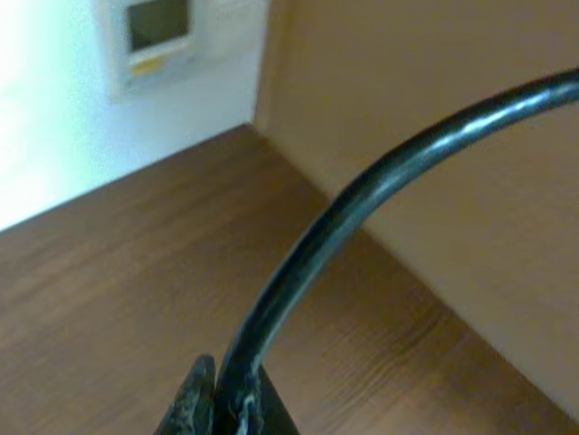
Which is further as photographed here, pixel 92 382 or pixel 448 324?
pixel 448 324

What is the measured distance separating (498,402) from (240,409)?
0.526m

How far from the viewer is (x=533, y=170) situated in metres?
0.417

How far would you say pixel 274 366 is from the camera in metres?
0.474

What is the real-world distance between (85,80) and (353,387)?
0.447m

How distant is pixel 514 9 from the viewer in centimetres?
36.7

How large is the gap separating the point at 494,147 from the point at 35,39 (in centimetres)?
44.8

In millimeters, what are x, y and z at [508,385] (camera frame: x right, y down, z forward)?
(248, 193, 525)

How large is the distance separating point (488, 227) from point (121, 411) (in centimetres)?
42.2

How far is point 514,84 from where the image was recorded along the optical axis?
15.56 inches

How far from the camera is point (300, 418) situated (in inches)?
17.59

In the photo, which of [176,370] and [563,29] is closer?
[563,29]

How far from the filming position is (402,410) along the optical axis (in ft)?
1.568

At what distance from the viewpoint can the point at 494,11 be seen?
0.378 m

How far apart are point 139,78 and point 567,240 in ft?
1.533

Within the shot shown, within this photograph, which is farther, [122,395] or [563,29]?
[122,395]

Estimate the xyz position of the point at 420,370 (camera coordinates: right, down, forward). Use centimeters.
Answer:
(14.7, 17.5, 51.2)

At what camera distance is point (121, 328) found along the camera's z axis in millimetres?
460

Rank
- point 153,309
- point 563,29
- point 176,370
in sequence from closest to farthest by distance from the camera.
point 563,29, point 176,370, point 153,309

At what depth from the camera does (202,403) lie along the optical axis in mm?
68

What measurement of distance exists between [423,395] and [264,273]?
0.224 meters

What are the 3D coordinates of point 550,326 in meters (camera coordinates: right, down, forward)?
(0.267, 0.114, 0.480)

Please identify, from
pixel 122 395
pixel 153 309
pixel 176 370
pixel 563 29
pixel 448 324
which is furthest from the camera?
pixel 448 324
